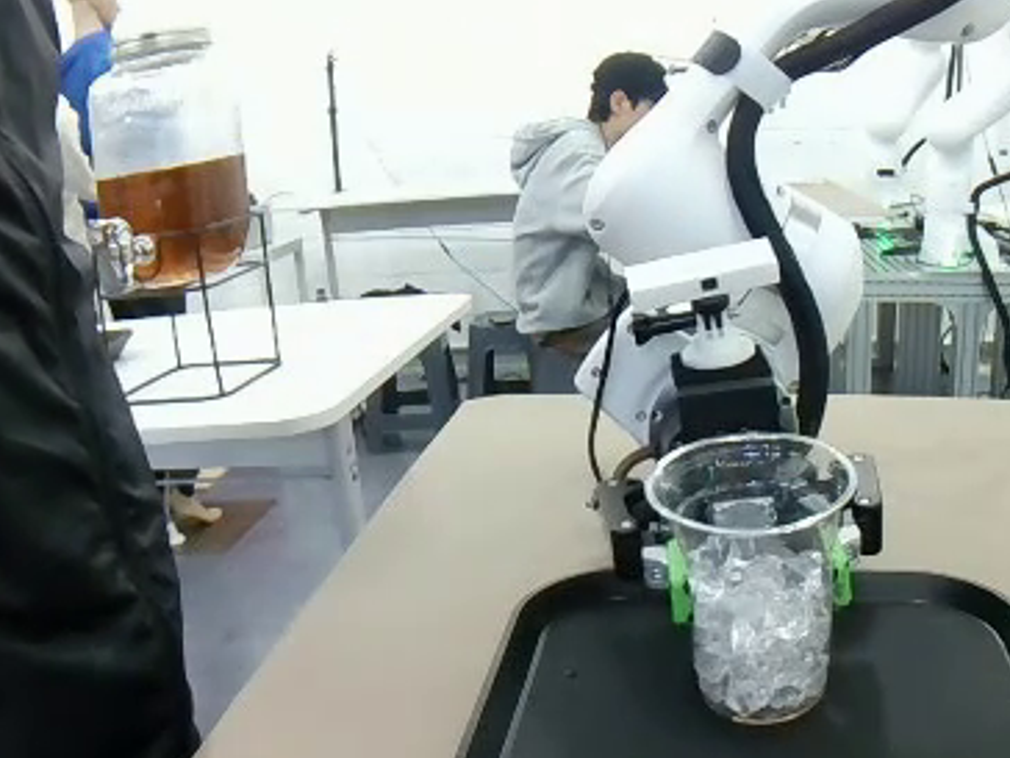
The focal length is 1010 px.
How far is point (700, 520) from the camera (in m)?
0.448
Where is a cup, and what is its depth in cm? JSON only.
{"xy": [758, 584], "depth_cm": 40.4}
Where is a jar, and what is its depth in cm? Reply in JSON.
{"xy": [167, 151], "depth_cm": 85.6}
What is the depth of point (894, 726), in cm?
43.3
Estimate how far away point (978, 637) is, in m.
0.500
